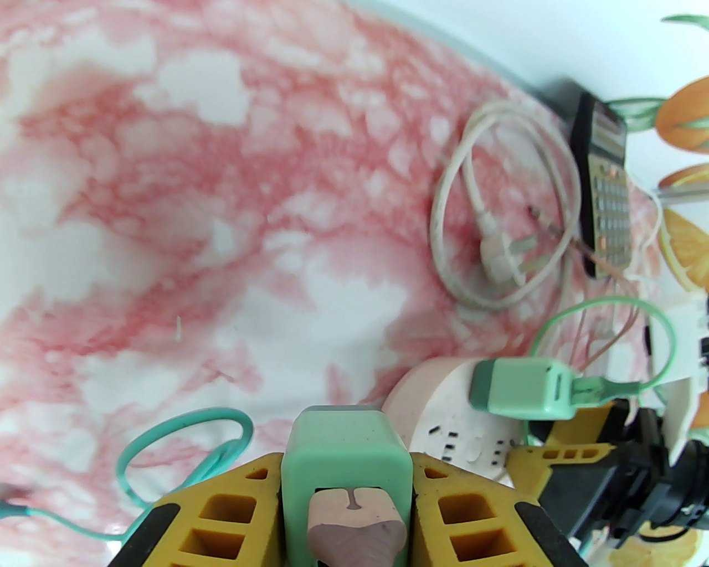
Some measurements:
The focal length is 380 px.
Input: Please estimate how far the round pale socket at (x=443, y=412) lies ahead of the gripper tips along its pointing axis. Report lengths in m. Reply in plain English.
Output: The approach-axis offset between the TCP and the round pale socket at (x=443, y=412) is 0.056 m.
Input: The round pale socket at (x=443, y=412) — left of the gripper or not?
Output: No.
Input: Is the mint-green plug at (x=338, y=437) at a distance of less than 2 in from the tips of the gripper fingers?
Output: Yes.
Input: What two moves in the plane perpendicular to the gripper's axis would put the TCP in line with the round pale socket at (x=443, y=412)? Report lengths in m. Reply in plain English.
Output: In the gripper's frame, pointing the fingers straight at the round pale socket at (x=443, y=412) calls for a shift of 0.054 m right and 0.046 m down.
